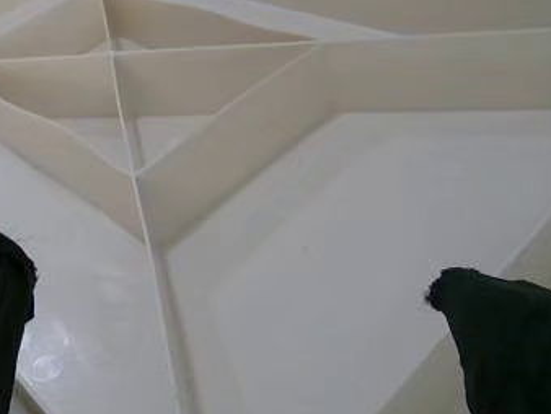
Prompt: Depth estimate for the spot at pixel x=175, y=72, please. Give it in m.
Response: Approx. 0.274 m

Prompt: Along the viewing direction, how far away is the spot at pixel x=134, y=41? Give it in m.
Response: Approx. 0.359 m

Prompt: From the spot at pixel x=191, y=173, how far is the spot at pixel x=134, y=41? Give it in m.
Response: Approx. 0.164 m

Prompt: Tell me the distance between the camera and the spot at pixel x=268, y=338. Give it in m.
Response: Approx. 0.183 m

